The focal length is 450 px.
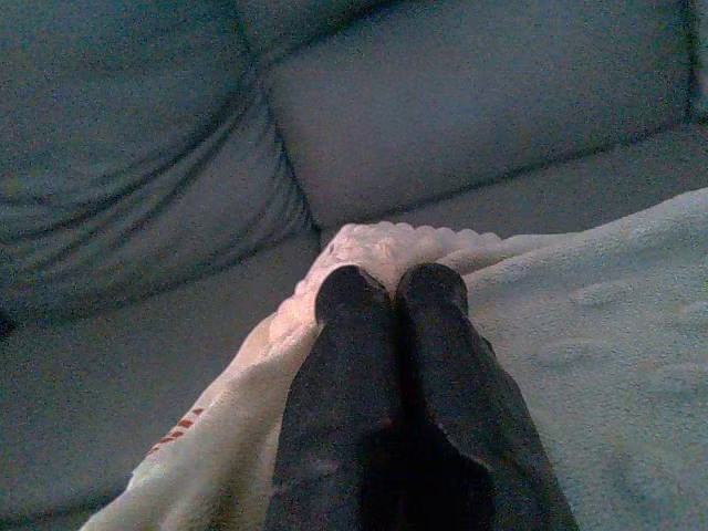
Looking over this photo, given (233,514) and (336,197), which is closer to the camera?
(233,514)

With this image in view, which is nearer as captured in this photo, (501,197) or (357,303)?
(357,303)

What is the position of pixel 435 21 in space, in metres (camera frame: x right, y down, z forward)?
(0.092, -0.290, 0.535)

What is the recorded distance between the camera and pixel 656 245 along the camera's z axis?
0.106 m

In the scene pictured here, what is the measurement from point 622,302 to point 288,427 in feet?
0.270

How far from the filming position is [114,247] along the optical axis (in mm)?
596

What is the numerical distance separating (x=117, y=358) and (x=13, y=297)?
227mm

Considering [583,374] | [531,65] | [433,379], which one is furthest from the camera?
[531,65]

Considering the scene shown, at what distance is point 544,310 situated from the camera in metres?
0.104

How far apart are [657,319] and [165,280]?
24.49 inches

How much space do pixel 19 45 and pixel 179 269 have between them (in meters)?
0.300

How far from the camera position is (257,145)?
1.973ft

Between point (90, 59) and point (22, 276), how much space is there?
12.63 inches

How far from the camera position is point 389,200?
23.90 inches

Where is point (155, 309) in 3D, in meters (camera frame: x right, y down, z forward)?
(-0.276, 0.062, 0.610)

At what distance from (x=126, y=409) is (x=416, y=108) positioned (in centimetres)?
49.2

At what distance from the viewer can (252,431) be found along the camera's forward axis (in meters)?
0.079

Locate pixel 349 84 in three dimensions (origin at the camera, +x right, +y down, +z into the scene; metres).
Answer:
(-0.012, -0.226, 0.567)

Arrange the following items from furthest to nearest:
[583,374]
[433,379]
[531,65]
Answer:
[531,65] > [583,374] > [433,379]

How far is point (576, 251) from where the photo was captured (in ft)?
0.362

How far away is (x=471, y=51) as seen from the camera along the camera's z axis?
53.7cm

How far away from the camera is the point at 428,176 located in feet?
1.925
